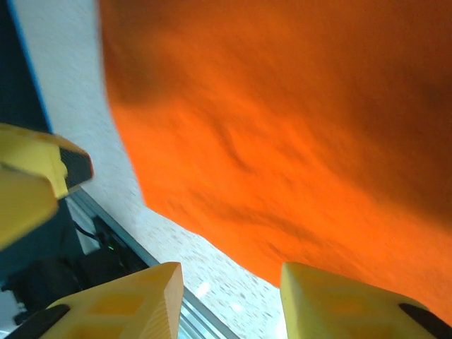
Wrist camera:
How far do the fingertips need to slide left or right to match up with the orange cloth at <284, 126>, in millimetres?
28 millimetres right.

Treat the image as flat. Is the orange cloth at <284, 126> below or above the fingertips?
Above.

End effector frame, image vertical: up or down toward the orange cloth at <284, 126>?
Up.

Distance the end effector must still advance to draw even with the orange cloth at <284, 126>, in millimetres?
72 millimetres.

